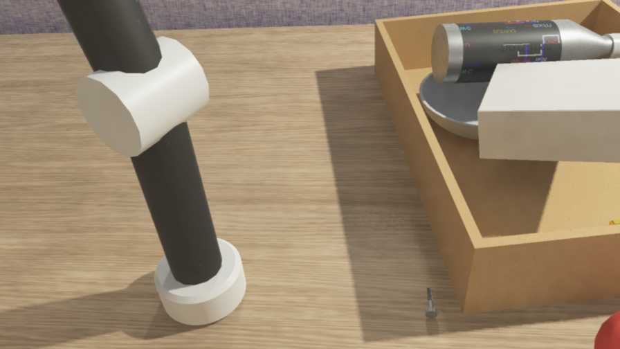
Please identify which of the bottle @ (512, 46) and point (456, 234) is nearest the camera.
Options: point (456, 234) | the bottle @ (512, 46)

point (456, 234)

Is the gap between the camera and the bolt @ (430, 309) smaller than 30 centimeters?
Options: No | Yes

No

Depth reading at point (128, 44)?
Options: 17 centimeters | 29 centimeters

29 centimeters

closer to camera: point (430, 158) or point (561, 319)?
Options: point (430, 158) | point (561, 319)

point (561, 319)

is point (553, 31) further away than 130 centimeters from cam
Options: Yes | No

No

closer one? point (407, 22) / point (466, 219)
Options: point (466, 219) | point (407, 22)

point (466, 219)

Measure the bolt @ (430, 309) to the bottle @ (512, 46), straight line.
Options: 55 centimeters | 9 centimeters | 30 centimeters | 16 centimeters

30 centimeters

